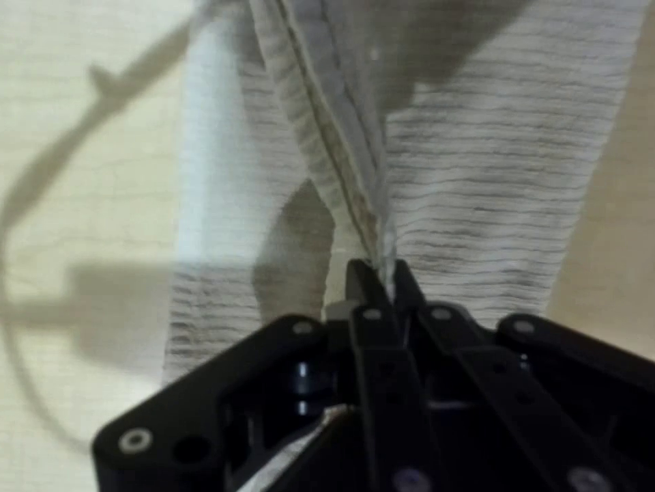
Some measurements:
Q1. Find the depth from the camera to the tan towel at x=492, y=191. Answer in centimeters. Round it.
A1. 23 cm

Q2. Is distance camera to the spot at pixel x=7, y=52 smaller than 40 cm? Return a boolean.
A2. True

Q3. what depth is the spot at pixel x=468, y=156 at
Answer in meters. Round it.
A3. 0.22 m

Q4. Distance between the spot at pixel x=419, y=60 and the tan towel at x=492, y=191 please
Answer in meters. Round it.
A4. 0.07 m

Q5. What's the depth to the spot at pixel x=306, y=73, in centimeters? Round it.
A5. 16 cm

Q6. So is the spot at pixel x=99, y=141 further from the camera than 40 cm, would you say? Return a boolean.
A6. False

